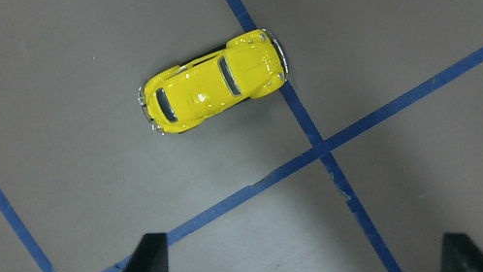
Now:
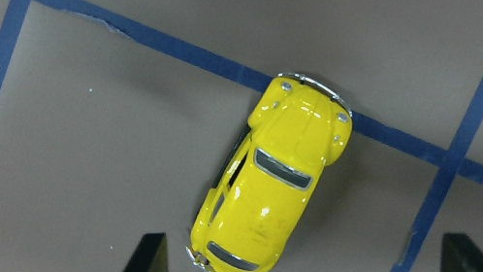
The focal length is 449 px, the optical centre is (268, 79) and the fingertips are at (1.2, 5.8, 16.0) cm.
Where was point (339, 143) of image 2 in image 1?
[268, 88]
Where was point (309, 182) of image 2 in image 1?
[238, 94]
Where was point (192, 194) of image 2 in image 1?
[162, 62]
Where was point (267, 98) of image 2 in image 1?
[247, 35]
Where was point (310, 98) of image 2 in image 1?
[270, 53]
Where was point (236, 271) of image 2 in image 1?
[160, 118]
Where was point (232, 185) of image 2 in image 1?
[194, 67]
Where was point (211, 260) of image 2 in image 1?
[150, 103]
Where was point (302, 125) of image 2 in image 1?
[255, 63]
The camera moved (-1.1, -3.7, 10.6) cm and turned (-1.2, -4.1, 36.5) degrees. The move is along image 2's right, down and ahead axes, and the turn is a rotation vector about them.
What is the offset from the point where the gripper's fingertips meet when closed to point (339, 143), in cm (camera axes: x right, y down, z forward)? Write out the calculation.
Same point in image 1: (268, 88)
Lens distortion: small
Without the rotation = (268, 88) rotated by (1.2, 4.1, -36.5) degrees = (301, 68)
Parallax in y = 68 - 143 = -75 px
Pixels from centre = 68 - 79 = -11 px
Depth = (focal length · move down - pixels from centre · move ahead) / parallax = (449 · (-3.7) - (-11) · 10.6) / (-75) = (-1661.3 - (-116.6)) / (-75) = -1544.7 / (-75) = 20.6 cm
Right of the camera = (x - centre x) · depth / focal length = (339 - 268) · 20.6 / 449 = 3.3 cm
Down from the camera = (y - centre y) · depth / focal length = (143 - 79) · 20.6 / 449 = 2.9 cm
From the fingertips = (right, down, depth) - fingertips = (3.3, 2.9, 20.6) - (1.2, 5.8, 16.0) = (2.1, -2.9, 4.6) cm
Would closing now pinch that exact spot? no
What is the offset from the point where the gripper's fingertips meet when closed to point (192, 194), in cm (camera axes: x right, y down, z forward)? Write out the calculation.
Same point in image 1: (162, 62)
Lens distortion: small
Without the rotation = (162, 62) rotated by (1.2, 4.1, -36.5) degrees = (201, 109)
Parallax in y = 109 - 194 = -85 px
Pixels from centre = 109 - 79 = 30 px
Depth = (focal length · move down - pixels from centre · move ahead) / parallax = (449 · (-3.7) - 30 · 10.6) / (-85) = (-1661.3 - 318) / (-85) = -1979.3 / (-85) = 23.3 cm
Right of the camera = (x - centre x) · depth / focal length = (192 - 268) · 23.3 / 449 = -3.9 cm
Down from the camera = (y - centre y) · depth / focal length = (194 - 79) · 23.3 / 449 = 6.0 cm
From the fingertips = (right, down, depth) - fingertips = (-3.9, 6.0, 23.3) - (1.2, 5.8, 16.0) = (-5.1, 0.2, 7.3) cm
Would closing now pinch that exact spot? no
